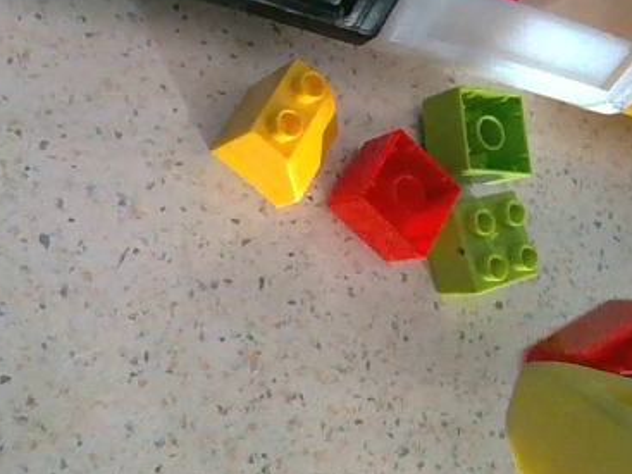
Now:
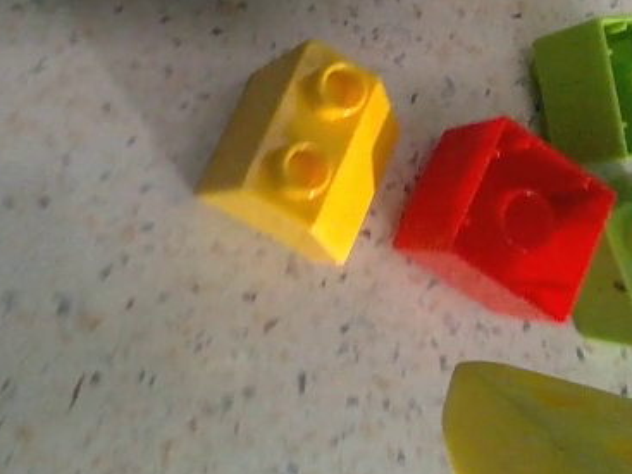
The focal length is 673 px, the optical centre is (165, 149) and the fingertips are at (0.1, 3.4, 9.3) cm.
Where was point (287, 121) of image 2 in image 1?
[279, 99]
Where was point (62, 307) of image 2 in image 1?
[121, 201]
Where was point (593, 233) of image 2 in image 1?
[446, 209]
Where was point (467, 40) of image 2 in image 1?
[383, 94]
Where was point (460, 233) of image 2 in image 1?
[369, 190]
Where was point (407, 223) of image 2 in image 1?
[336, 194]
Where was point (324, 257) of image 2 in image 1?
[286, 200]
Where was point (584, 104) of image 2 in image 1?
[447, 136]
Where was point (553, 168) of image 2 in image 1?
[426, 165]
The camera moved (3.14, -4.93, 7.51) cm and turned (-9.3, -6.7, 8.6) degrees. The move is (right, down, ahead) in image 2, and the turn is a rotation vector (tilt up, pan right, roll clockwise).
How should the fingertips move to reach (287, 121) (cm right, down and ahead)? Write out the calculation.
Match in image 1: (279, 99)
Lens distortion: small
Without the rotation = (279, 99) rotated by (9.3, 6.7, -8.6) degrees = (348, -40)
Parallax in y = -40 - 121 = -161 px
Pixels from centre = -40 - 149 = -189 px
Depth = (focal length · move down - pixels from centre · move ahead) / parallax = (673 · (-4.93) - (-189) · 7.51) / (-161) = (-3317.89 - (-1419.39)) / (-161) = -1898.5 / (-161) = 11.8 cm
Right of the camera = (x - centre x) · depth / focal length = (287 - 165) · 11.8 / 673 = 2.1 cm
Down from the camera = (y - centre y) · depth / focal length = (121 - 149) · 11.8 / 673 = -0.5 cm
From the fingertips = (right, down, depth) - fingertips = (2.1, -0.5, 11.8) - (0.1, 3.4, 9.3) = (2.0, -3.9, 2.5) cm
If I closed now, would that point be between the fingertips? no
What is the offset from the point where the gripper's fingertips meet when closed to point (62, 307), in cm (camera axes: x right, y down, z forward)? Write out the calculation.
Match in image 1: (121, 201)
Lens distortion: small
Without the rotation = (121, 201) rotated by (9.3, 6.7, -8.6) degrees = (200, 92)
Parallax in y = 92 - 307 = -215 px
Pixels from centre = 92 - 149 = -57 px
Depth = (focal length · move down - pixels from centre · move ahead) / parallax = (673 · (-4.93) - (-57) · 7.51) / (-215) = (-3317.89 - (-428.07)) / (-215) = -2889.82 / (-215) = 13.4 cm
Right of the camera = (x - centre x) · depth / focal length = (62 - 165) · 13.4 / 673 = -2.1 cm
Down from the camera = (y - centre y) · depth / focal length = (307 - 149) · 13.4 / 673 = 3.1 cm
From the fingertips = (right, down, depth) - fingertips = (-2.1, 3.1, 13.4) - (0.1, 3.4, 9.3) = (-2.2, -0.3, 4.1) cm
If I closed now, would that point be between the fingertips? no
